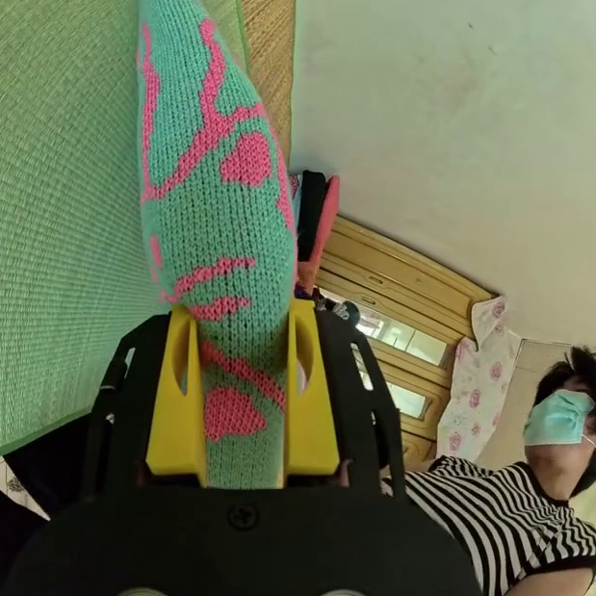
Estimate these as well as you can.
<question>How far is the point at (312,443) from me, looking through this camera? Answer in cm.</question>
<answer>6.8</answer>
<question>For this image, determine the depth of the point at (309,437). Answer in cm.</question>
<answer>6.9</answer>
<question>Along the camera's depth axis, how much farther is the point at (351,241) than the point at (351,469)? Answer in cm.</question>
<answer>156.4</answer>
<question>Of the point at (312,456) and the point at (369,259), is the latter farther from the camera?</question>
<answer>yep</answer>
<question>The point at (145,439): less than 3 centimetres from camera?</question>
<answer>nope</answer>
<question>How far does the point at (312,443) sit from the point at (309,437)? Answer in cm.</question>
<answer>0.2</answer>
